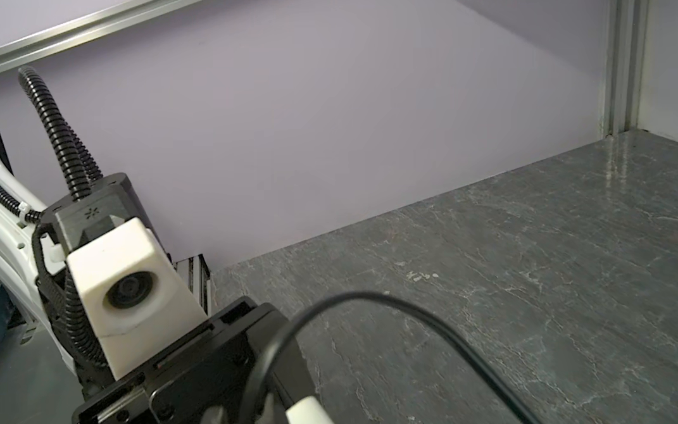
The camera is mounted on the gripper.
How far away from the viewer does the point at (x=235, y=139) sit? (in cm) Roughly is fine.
Estimated at 64cm.
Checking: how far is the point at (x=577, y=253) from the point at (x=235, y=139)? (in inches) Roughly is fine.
Around 18in.
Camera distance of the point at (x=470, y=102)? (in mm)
740mm, roughly.
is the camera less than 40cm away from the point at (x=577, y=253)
no
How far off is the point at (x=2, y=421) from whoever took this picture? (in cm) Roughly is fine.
The depth is 48cm.
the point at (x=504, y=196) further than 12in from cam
yes
